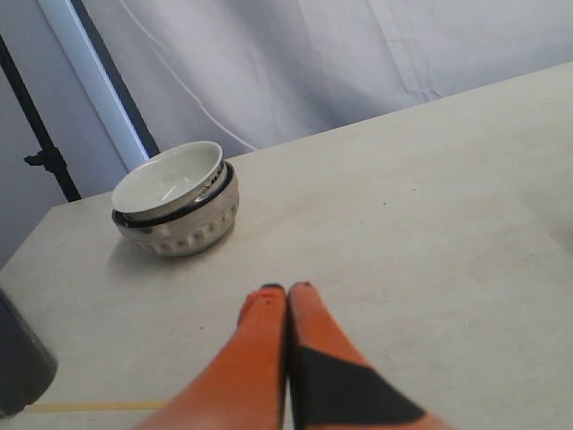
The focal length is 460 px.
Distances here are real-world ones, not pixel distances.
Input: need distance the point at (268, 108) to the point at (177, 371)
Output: Around 18.7 in.
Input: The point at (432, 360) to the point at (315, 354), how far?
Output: 10.5 in or so.
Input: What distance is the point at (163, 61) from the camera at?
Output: Depth: 27.1 in.
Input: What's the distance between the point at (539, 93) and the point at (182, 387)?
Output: I'd say 22.3 in.
